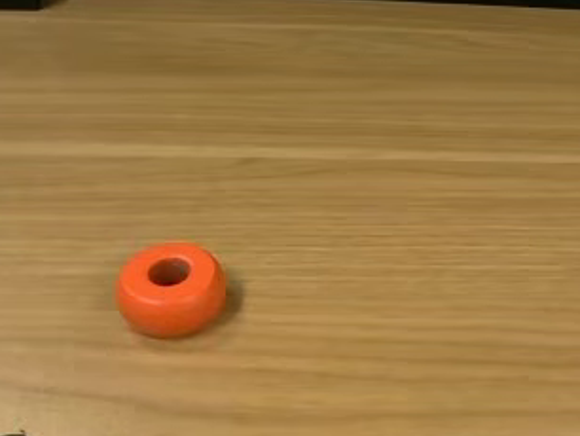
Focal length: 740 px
depth of point <46, 277>
(in cm) Leave out the unit. Answer: 33.9
What's the distance from my viewpoint to point <190, 105> in cm? Leave out the unit. Answer: 46.1
how far is point <380, 353> from point <69, 139> in real life
(in cm) Leave out the unit. Answer: 22.8
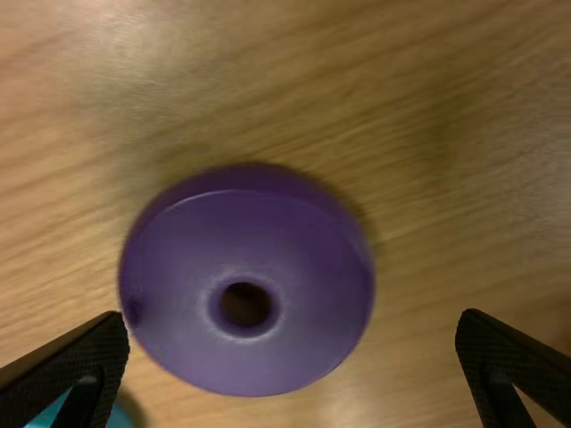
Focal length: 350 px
depth of point <408, 395>
(in cm) Leave out the unit. Answer: 14.1
What's the distance from my viewpoint to point <475, 162> in cm? Leave out the unit. Answer: 10.5
how far is point <408, 395> from point <276, 259> in real life
(in cm) Leave out the unit. Answer: 9.4
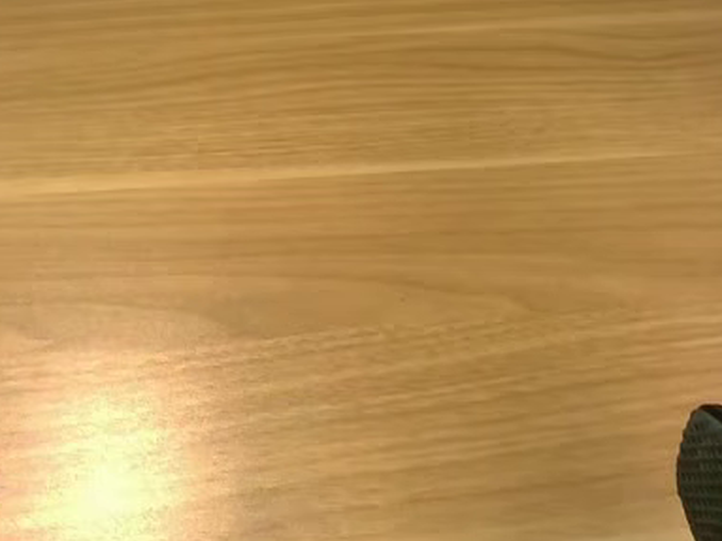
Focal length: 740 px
depth of point <436, 127>
(in cm) Leave out the unit. Answer: 33.1
What's the distance from my viewpoint to point <462, 66> in cm? Leave out the unit. Answer: 36.2
how far is point <236, 498> from point <643, 100> in real life
(in cm) Leave out the unit. Answer: 26.0
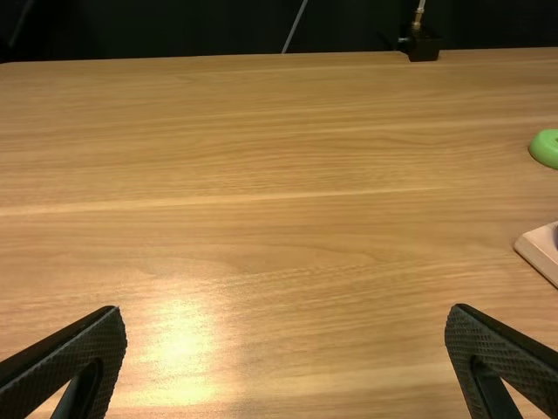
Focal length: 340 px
depth of point <25, 320>
(in cm) Leave out the unit. Answer: 22.2
What's the distance from my viewpoint to point <442, 74> in cm? Leave out the unit. Answer: 51.0
how far is point <442, 74> from point <157, 273> in real life
(in cm) Leave out the unit. Answer: 49.1
